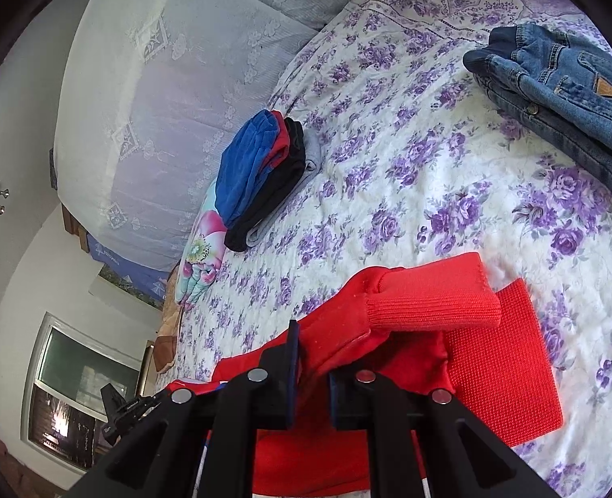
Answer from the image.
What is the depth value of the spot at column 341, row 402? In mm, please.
65 millimeters.
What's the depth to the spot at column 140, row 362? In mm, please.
1490 millimeters.
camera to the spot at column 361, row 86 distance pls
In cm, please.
41.9 centimeters.
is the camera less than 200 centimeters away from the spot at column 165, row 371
Yep.
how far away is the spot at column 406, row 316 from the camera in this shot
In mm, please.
84 millimeters.
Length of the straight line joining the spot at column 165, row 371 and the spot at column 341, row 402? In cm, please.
118.4 centimeters.
